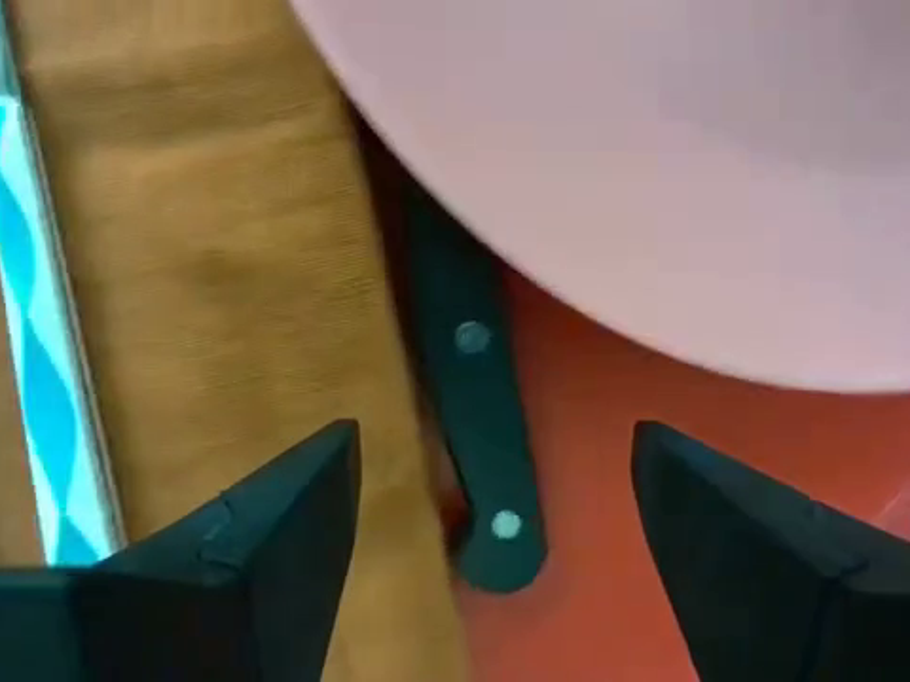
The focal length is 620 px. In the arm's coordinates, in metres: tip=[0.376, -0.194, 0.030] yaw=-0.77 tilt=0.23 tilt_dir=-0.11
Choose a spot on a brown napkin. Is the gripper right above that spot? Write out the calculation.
Brown napkin: at (220, 235)
Going straight down, the gripper lands at: (483, 421)
Error right in the picture ≈ -0.047 m
Error up in the picture ≈ 0.039 m
Picture right, in the arm's axes = (cos(yaw), sin(yaw)) = (cos(-0.77), sin(-0.77)) = (0.718, -0.696)
Picture up, in the arm's axes = (-sin(yaw), cos(yaw)) = (0.696, 0.718)
Move = error right · picture right + error up · picture up = -0.047 · (0.718, -0.696) + 0.039 · (0.696, 0.718) = (-0.007, 0.061) m
New position = tip + move = (0.376, -0.194) + (-0.007, 0.061) = (0.369, -0.133) m
Length of the move = √((-0.007)² + 0.061²) = 0.061 m
Lined up (within 0.02 m)? 0.061 ≥ 0.02, so no
